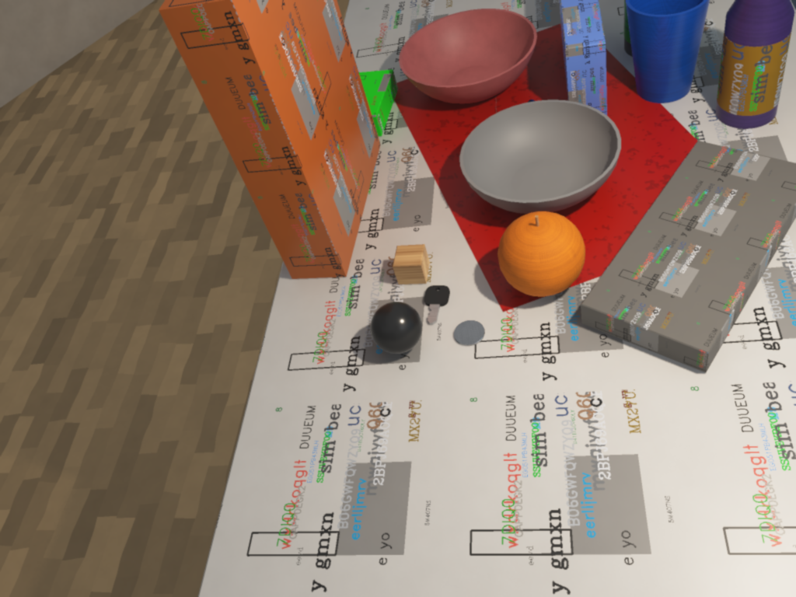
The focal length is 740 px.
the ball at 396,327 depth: 0.587 metres
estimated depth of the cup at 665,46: 0.693 metres
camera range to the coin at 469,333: 0.612 metres
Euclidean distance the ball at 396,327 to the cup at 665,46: 0.376 metres
